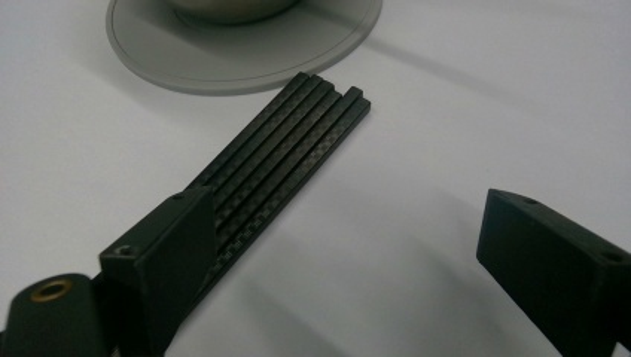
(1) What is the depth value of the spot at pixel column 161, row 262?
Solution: The spot at pixel column 161, row 262 sits about 2.5 in away.
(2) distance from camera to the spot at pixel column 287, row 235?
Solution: That's 4.7 in.
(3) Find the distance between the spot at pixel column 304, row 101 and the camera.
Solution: Depth: 5.6 in.
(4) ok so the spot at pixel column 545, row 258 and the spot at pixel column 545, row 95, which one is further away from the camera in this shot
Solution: the spot at pixel column 545, row 95
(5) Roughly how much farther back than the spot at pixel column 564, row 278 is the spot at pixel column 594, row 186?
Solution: Something like 2.3 in.
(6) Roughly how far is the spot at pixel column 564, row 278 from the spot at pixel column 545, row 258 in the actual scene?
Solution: That's roughly 0.2 in.
